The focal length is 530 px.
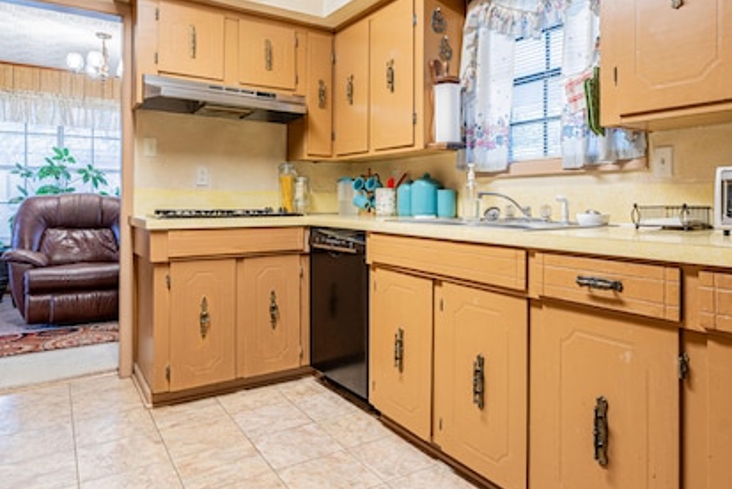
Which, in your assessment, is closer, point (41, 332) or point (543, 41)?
point (543, 41)

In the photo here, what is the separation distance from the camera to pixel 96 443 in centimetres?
241

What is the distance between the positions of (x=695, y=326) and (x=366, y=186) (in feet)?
7.65

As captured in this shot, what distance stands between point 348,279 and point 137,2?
1.88m

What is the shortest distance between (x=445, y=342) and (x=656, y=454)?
841 mm

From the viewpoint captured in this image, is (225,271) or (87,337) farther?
(87,337)

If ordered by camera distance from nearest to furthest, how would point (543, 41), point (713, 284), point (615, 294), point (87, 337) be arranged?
point (713, 284)
point (615, 294)
point (543, 41)
point (87, 337)

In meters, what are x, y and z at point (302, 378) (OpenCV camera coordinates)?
(-0.35, 0.75, 3.16)

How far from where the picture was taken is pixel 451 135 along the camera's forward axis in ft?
8.48

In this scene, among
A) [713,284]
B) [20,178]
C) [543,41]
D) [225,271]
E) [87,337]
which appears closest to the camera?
[713,284]

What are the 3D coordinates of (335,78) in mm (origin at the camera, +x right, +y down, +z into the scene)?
(-188, -1087, 3368)

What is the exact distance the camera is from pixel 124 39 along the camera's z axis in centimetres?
313

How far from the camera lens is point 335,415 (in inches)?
104

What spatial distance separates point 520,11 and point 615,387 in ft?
5.67

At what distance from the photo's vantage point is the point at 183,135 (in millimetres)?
3276

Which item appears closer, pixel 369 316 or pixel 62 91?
pixel 369 316

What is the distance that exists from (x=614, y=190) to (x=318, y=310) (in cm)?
169

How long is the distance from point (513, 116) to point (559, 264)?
3.87 ft

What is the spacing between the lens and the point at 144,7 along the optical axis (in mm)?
2826

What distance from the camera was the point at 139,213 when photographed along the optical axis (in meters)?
3.18

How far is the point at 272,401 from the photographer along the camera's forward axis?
2.83 metres

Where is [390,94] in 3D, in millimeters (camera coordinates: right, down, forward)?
(143, -829, 2827)

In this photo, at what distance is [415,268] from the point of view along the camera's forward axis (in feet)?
7.07
